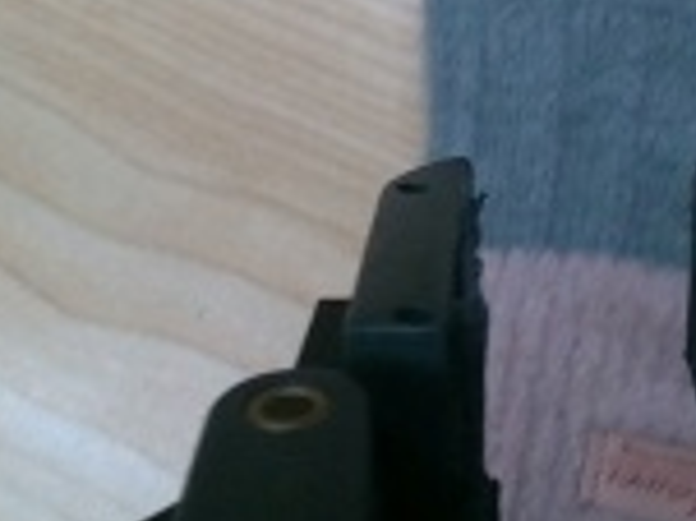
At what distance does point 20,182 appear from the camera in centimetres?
18.5

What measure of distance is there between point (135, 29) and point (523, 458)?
0.326 feet

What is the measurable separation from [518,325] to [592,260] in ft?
0.050

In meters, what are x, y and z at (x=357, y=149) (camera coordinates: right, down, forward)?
(0.002, -0.018, 0.167)

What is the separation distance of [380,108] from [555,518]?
2.79 inches

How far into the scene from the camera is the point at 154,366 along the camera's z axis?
0.570 ft

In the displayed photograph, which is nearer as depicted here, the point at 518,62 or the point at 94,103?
the point at 518,62

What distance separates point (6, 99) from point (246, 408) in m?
0.130

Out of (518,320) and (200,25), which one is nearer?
(518,320)

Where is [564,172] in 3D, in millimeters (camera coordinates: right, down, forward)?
(35, -14, 156)

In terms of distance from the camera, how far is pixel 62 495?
176mm

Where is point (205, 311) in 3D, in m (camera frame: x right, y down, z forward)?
(-0.023, 0.008, 0.172)

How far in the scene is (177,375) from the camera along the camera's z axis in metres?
0.172

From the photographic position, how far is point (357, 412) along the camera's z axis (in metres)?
0.073

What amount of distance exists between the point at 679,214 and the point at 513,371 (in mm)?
35

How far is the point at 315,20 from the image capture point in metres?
0.171

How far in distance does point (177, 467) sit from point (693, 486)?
82 mm

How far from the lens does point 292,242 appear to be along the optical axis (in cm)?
16.9

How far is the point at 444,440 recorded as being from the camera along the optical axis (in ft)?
0.254

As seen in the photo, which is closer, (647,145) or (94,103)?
(647,145)

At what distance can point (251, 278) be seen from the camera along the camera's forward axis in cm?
17.0
